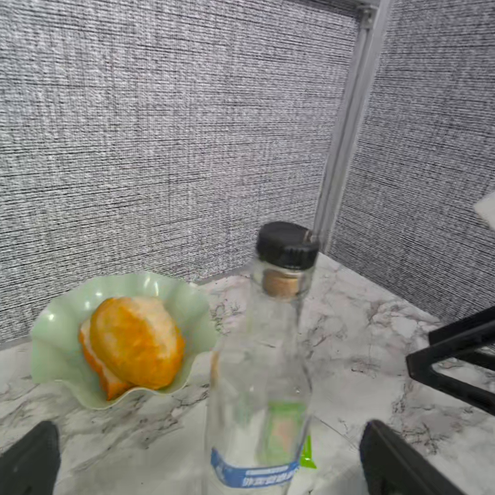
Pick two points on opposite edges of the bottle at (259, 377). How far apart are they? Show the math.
True size ~ 5.3 cm
Opposite edges: (211, 372), (310, 383)
Size in pixels = sqrt((310 - 211)**2 + (383 - 372)**2) = 100 px
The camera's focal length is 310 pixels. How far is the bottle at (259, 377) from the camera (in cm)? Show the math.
Depth = focal length * true size / size in pixels = 310 * 5.3 / 100 = 16.4 cm
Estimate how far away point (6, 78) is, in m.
0.34
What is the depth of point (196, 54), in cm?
44.0
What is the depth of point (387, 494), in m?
0.08
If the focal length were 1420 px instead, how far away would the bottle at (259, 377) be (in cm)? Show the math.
Depth = focal length * true size / size in pixels = 1420 * 5.3 / 100 = 75.3 cm
